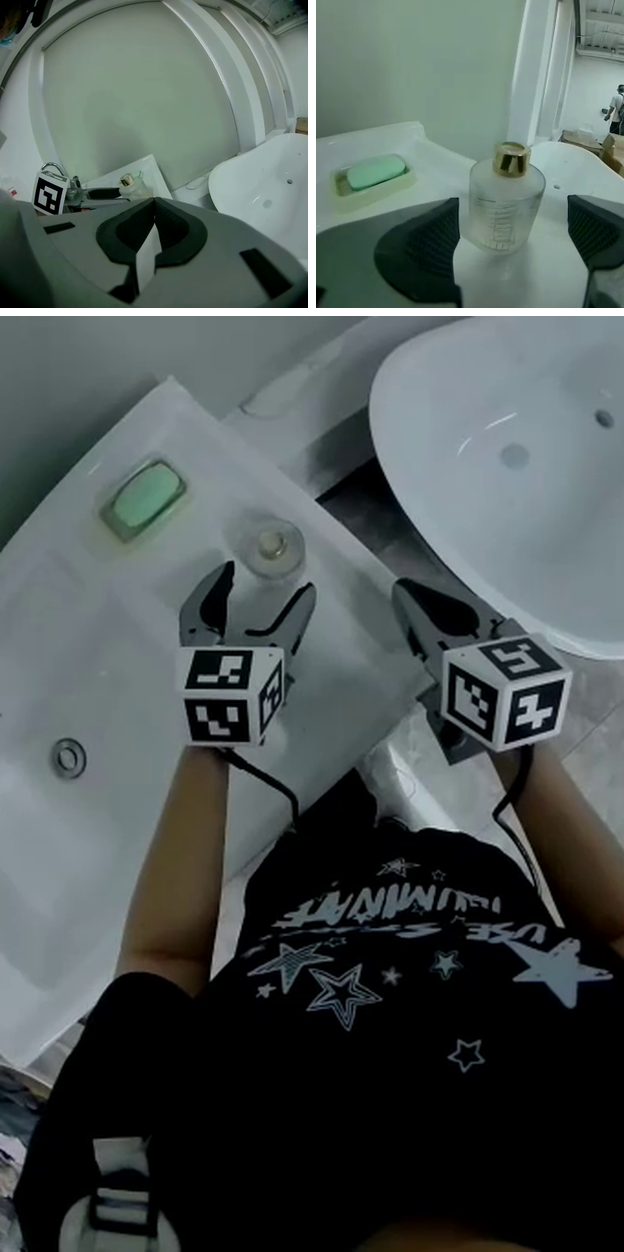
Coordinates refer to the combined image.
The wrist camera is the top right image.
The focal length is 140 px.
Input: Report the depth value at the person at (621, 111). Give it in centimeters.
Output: 140 cm
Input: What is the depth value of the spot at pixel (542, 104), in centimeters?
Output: 169 cm
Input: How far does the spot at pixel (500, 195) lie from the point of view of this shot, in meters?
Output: 0.10 m
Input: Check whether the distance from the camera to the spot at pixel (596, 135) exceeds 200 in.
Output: no
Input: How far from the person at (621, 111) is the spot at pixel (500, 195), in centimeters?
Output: 298 cm
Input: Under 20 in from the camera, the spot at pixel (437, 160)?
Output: yes
